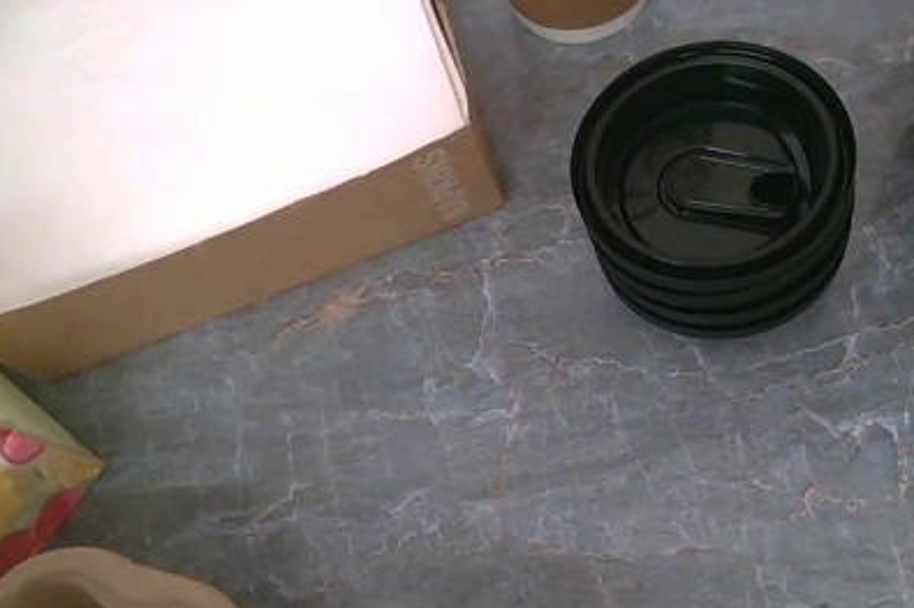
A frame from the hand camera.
Input: Ignore everything else; how wide is the lid seen at (716, 151)?
1: 16 centimetres
2: 29 centimetres
3: 5 centimetres
4: 9 centimetres
Output: 4: 9 centimetres
Input: Estimate how far the shallow cardboard box seen at (431, 190) lies from the lid seen at (716, 151) in the physical scene.
1: 6 centimetres
2: 10 centimetres
3: 2 centimetres
4: 3 centimetres
Output: 2: 10 centimetres
